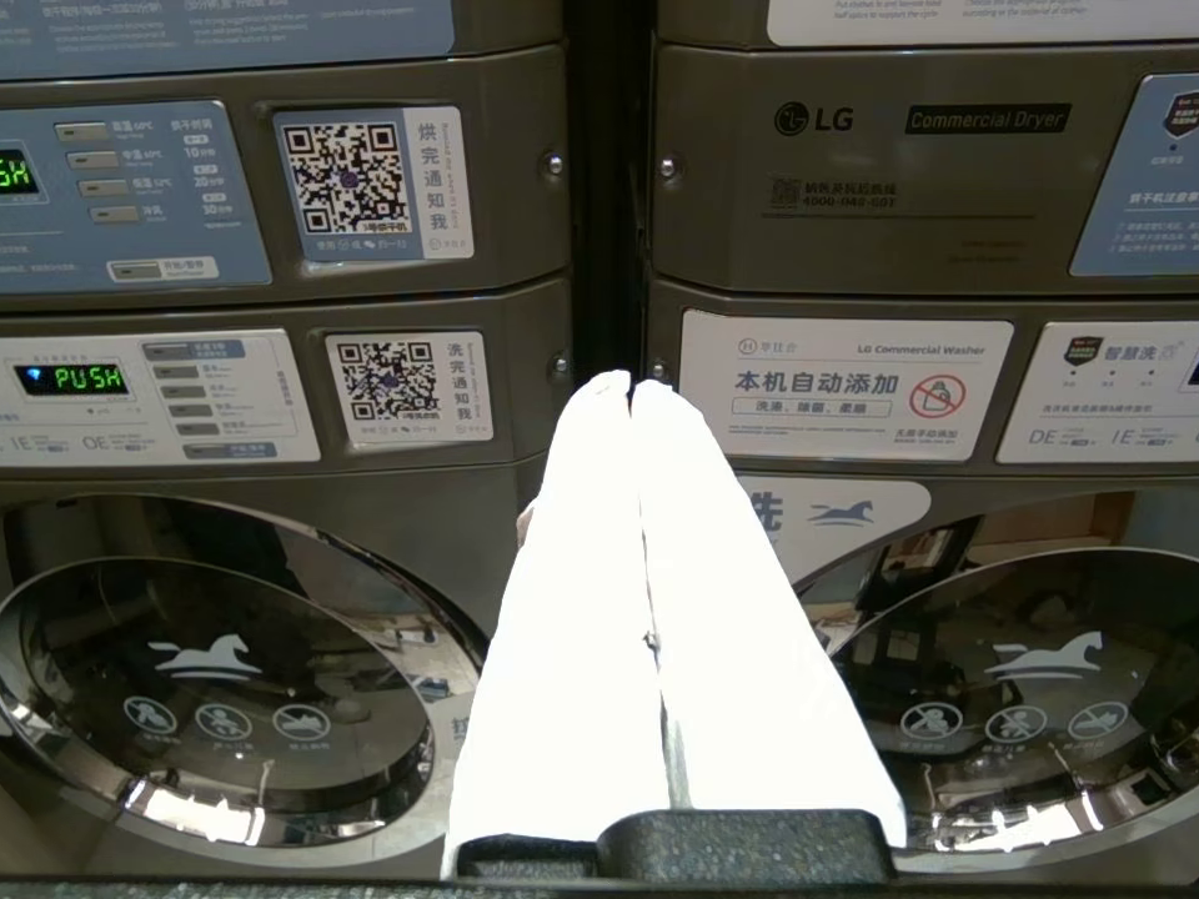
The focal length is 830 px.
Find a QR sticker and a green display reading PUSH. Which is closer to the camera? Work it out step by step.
QR sticker: pixel (345, 154), depth ≈ 45.4 cm
Green display reading PUSH: pixel (45, 378), depth ≈ 55.0 cm
Compare the depths: 45.4 < 55.0
Answer: QR sticker
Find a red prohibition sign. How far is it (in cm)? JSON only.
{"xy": [938, 395], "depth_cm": 52.5}
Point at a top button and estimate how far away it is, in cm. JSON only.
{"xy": [73, 132], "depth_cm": 44.3}
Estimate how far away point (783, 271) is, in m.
0.481
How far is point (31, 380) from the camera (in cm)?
55.2
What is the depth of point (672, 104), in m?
0.446
